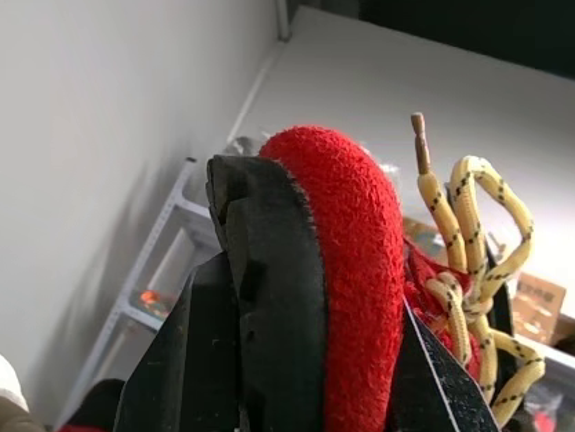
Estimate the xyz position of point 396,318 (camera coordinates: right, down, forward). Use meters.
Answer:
(0.012, 0.012, 0.064)

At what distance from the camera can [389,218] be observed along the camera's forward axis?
6.6 cm

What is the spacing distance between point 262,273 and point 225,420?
0.67 inches

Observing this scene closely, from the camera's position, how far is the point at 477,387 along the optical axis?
0.221ft

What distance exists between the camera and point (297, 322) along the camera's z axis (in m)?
0.062

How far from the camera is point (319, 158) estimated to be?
2.76 inches

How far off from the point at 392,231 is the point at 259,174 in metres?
0.019

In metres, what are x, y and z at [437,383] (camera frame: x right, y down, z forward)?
(0.018, 0.020, 0.066)

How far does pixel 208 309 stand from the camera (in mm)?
73

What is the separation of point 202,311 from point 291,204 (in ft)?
0.063

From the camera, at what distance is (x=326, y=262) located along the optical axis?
0.064 m

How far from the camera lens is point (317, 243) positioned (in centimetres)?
6.5

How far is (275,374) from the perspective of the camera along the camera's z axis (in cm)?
6.1

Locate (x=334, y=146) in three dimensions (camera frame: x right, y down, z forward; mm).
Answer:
(6, -9, 70)

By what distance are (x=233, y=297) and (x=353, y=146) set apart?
26mm

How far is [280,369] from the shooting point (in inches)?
2.40
